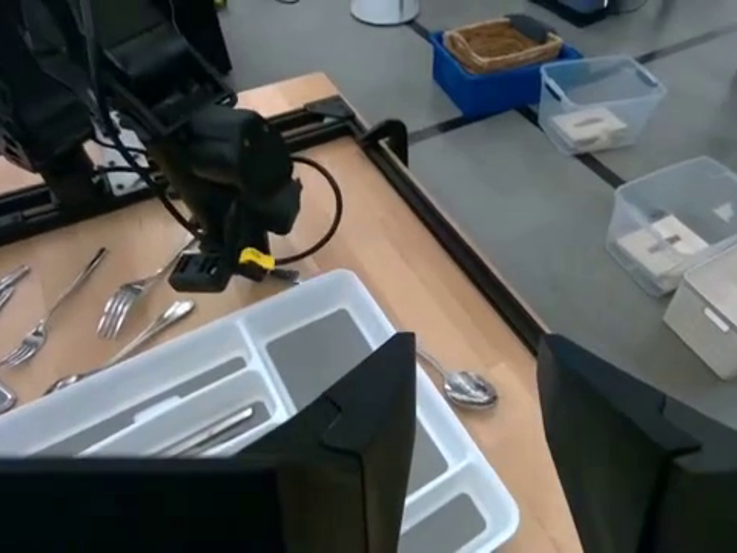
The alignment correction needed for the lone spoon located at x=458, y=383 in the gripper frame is 1.3 cm right and 22.0 cm down.
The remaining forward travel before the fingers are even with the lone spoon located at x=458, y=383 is 33.6 cm.
